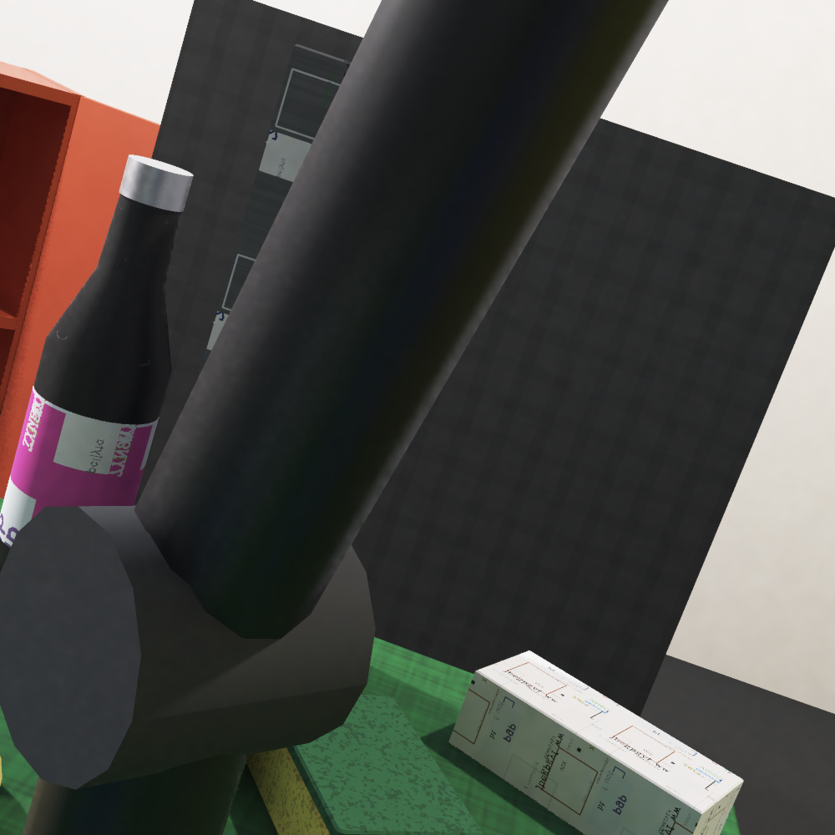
Prompt: Taking the box at (588, 755) as the reference, how far behind it is the spot at (819, 73) in depth?
1. 2068mm
2. 3155mm
3. 4814mm
Response: 1

Prompt: How far away from the viewer does the bottle at (103, 364) sit?
1. 204mm
2. 336mm
3. 552mm
4. 124mm
Response: 3

Prompt: ok so the spot at (615, 631) and the spot at (42, 753), which one is further away from the camera in this shot
1. the spot at (42, 753)
2. the spot at (615, 631)
Response: 2

Prompt: How far off is the spot at (1, 194) from whoever took this picture?
1. 2995mm
2. 1682mm
Response: 2

Prompt: i need the depth for the spot at (24, 617)
1. 332mm
2. 1343mm
3. 165mm
4. 667mm
Response: 1

Prompt: The spot at (75, 582) is how far from the camera?
1. 525mm
2. 189mm
3. 315mm
Response: 3

